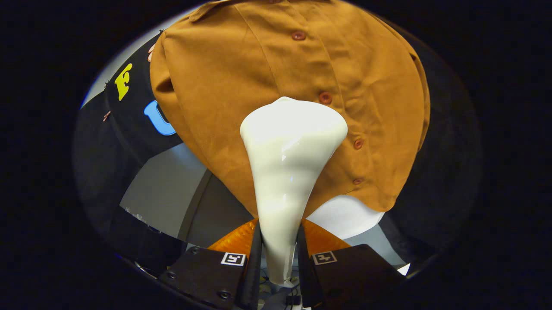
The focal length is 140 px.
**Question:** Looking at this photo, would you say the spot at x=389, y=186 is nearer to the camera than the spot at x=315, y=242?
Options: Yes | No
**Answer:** No

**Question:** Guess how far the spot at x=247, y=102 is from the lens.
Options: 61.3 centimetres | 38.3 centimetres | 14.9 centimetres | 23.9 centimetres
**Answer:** 14.9 centimetres

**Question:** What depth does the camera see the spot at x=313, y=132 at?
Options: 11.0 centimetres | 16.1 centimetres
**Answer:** 11.0 centimetres

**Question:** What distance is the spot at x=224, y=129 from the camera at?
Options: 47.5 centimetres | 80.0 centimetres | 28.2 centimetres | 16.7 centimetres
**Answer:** 16.7 centimetres

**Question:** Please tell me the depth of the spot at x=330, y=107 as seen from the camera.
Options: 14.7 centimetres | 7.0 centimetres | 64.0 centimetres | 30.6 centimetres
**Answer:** 14.7 centimetres

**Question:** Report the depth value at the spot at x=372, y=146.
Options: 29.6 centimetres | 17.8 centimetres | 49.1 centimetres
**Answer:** 17.8 centimetres

